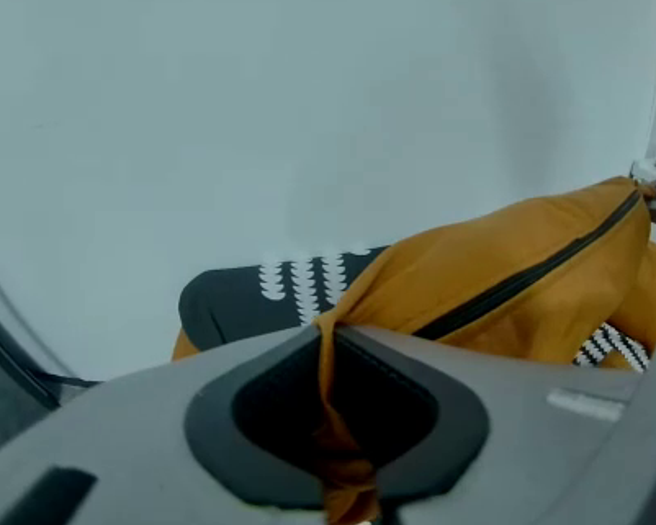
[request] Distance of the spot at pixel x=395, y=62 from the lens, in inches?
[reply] 13.3 inches
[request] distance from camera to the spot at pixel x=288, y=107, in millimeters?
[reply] 354 millimeters
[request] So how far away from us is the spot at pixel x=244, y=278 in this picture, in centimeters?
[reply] 53.6 centimeters
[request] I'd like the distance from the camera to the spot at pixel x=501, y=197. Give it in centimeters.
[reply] 58.2 centimeters
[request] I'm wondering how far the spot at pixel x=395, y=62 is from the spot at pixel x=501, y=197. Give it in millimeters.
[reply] 467 millimeters
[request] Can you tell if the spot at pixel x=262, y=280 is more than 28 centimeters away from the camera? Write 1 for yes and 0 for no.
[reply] 1
